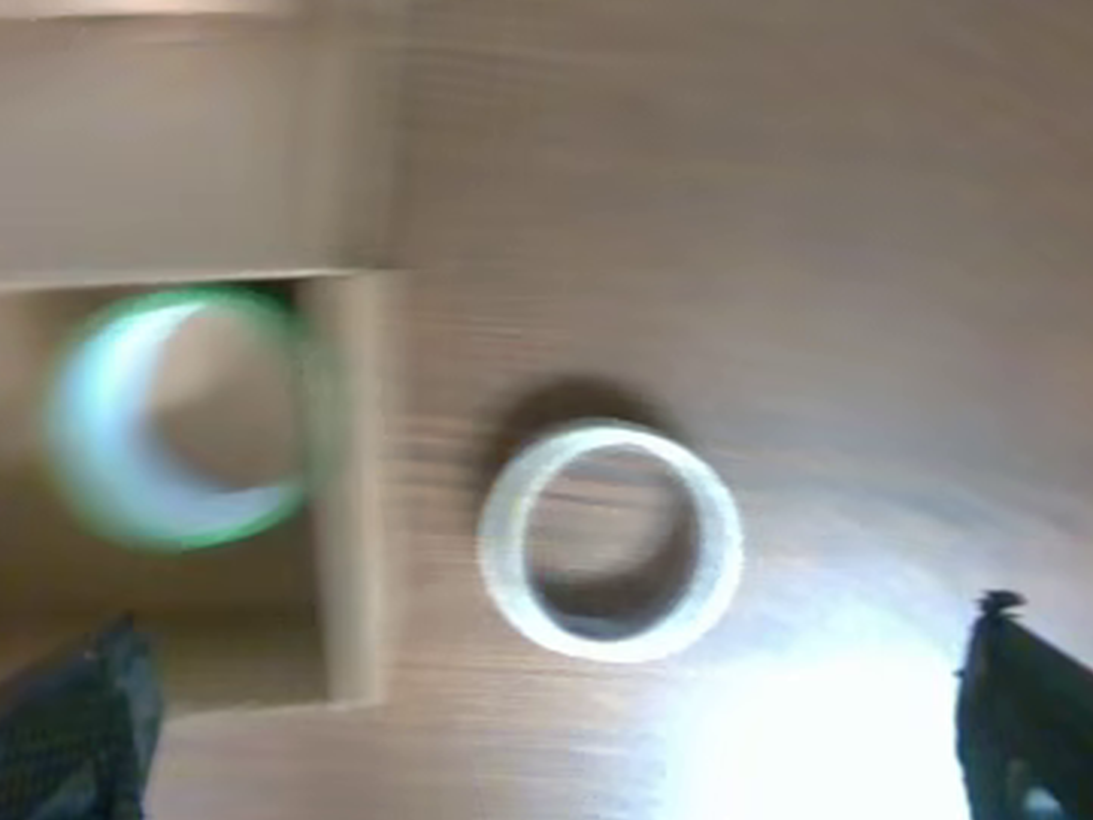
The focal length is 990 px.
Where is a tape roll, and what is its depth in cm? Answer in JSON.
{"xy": [640, 636], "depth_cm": 39.7}
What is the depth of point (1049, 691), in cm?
7.8
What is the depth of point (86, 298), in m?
0.385
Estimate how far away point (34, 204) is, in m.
0.300
